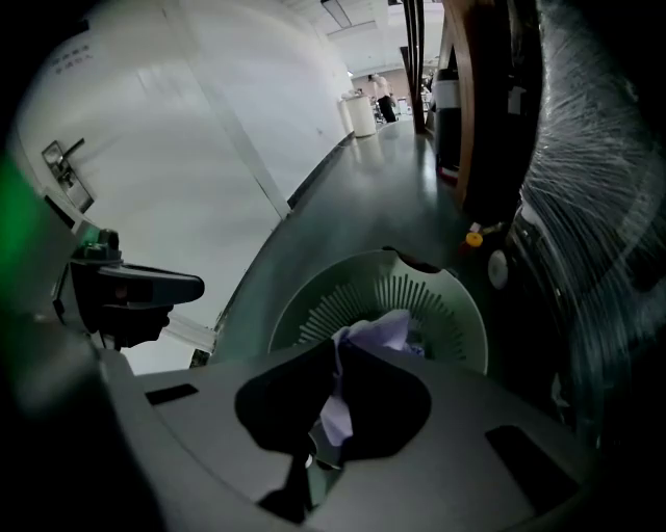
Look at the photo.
Looking at this photo, what's the depth of the spot at (414, 326)? 43.0 cm
i need the depth for the basket at (313, 302) 33.1 cm
dist the spot at (451, 249) to the basket at (313, 302)? 58.7 cm
How far from the spot at (414, 326) is the spot at (400, 129)? 325.2 cm
Which is the more faraway one, the spot at (400, 129) or the spot at (445, 236)? The spot at (400, 129)
